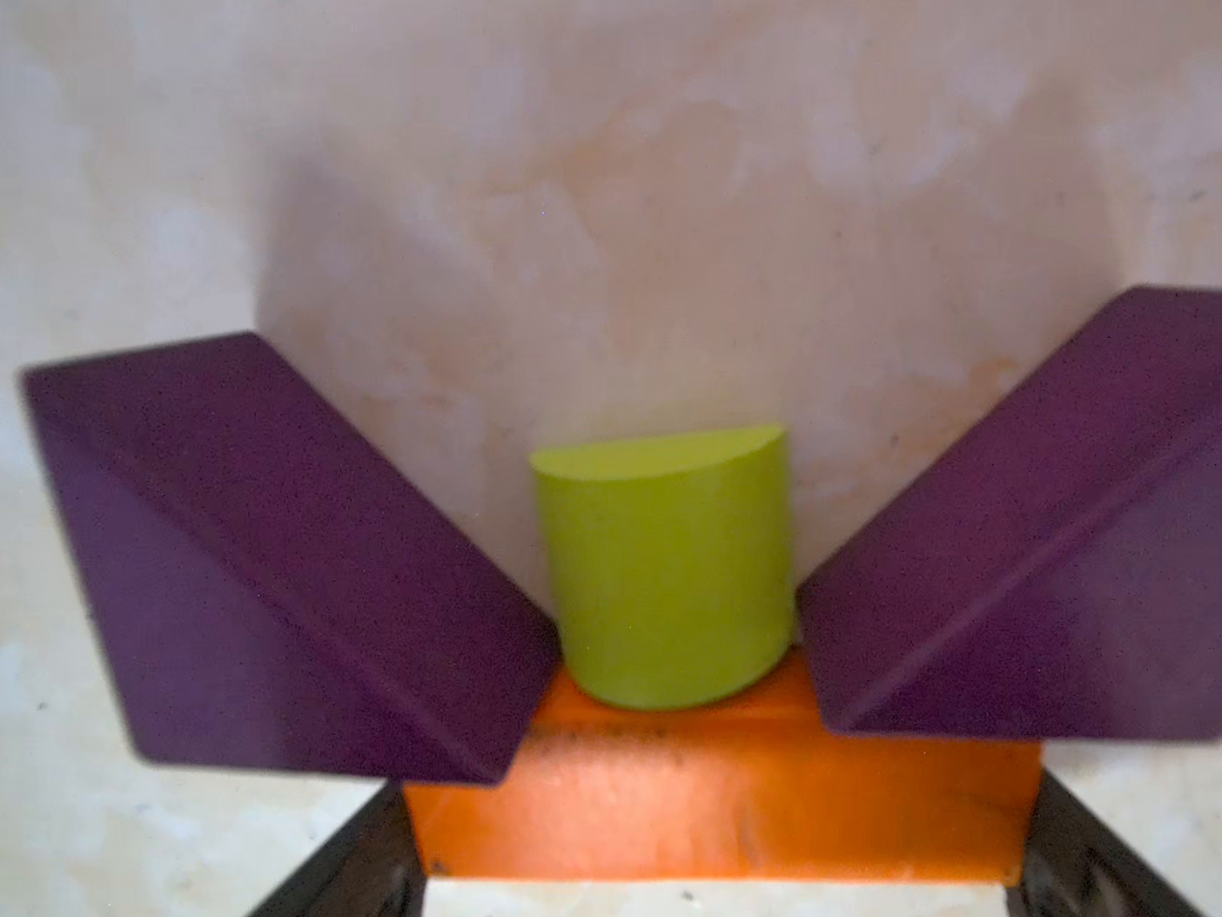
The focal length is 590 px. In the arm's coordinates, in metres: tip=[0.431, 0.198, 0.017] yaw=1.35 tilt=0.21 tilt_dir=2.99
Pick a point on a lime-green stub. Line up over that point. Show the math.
Lime-green stub: at (665, 571)
Going straight down, the gripper lands at: (696, 806)
Error right in the image: about -0.003 m
Error up in the image: about 0.045 m
Image right, in the arm's axes = (cos(yaw), sin(yaw)) = (cos(1.35), sin(1.35)) = (0.219, 0.976)
Image up, in the arm's axes = (-sin(yaw), cos(yaw)) = (-0.976, 0.219)
Move = error right * image right + error up * image up = -0.003 * (0.219, 0.976) + 0.045 * (-0.976, 0.219) = (-0.045, 0.007) m
Target = tip + move = (0.431, 0.198) + (-0.045, 0.007) = (0.386, 0.205) m
Distance to move = sqrt((-0.045)^2 + 0.007^2) = 0.046 m
Lined up already (within 0.02 m)? 0.046 >= 0.02, so no
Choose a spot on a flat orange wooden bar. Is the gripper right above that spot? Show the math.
Flat orange wooden bar: at (720, 806)
Going straight down, the gripper lands at: (696, 806)
Error right in the image: about 0.003 m
Error up in the image: about 0.012 m
Image right, in the arm's axes = (cos(yaw), sin(yaw)) = (cos(1.35), sin(1.35)) = (0.219, 0.976)
Image up, in the arm's axes = (-sin(yaw), cos(yaw)) = (-0.976, 0.219)
Move = error right * image right + error up * image up = 0.003 * (0.219, 0.976) + 0.012 * (-0.976, 0.219) = (-0.011, 0.006) m
Target = tip + move = (0.431, 0.198) + (-0.011, 0.006) = (0.420, 0.204) m
Distance to move = sqrt((-0.011)^2 + 0.006^2) = 0.013 m
Lined up (within 0.02 m)? 0.013 < 0.02, so yes
